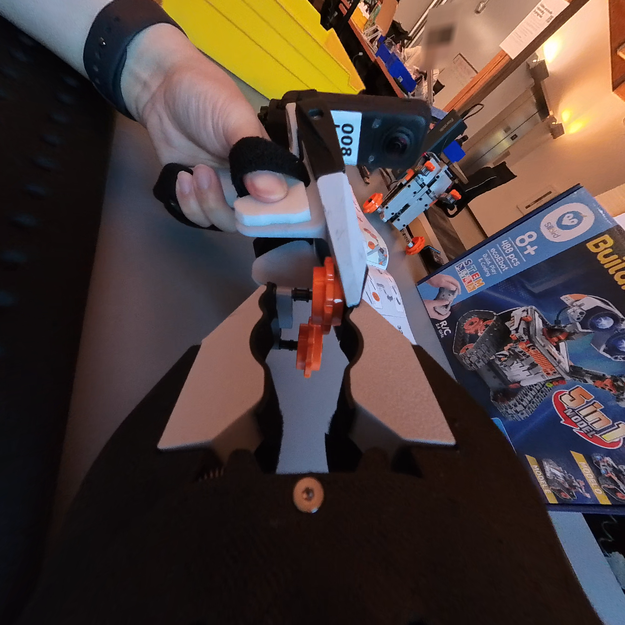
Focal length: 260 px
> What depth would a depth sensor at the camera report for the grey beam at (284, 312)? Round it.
approximately 5 inches
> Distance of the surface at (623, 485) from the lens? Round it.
approximately 10 inches
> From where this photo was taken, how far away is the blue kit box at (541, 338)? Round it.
approximately 12 inches
